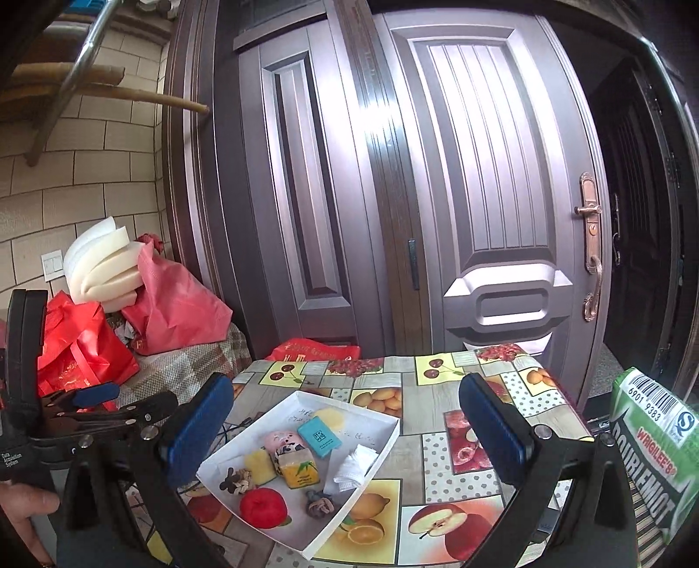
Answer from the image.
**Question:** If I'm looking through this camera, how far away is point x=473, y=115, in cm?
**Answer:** Its depth is about 68.0 cm.

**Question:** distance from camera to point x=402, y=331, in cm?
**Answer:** I'd estimate 81.8 cm.

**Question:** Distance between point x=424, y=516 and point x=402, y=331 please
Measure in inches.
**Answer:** I get 22.9 in.

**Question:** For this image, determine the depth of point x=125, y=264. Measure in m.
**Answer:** I'd estimate 0.534 m.

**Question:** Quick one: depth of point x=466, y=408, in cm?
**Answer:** It's roughly 10.2 cm from the lens.

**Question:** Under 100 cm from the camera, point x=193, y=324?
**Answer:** yes

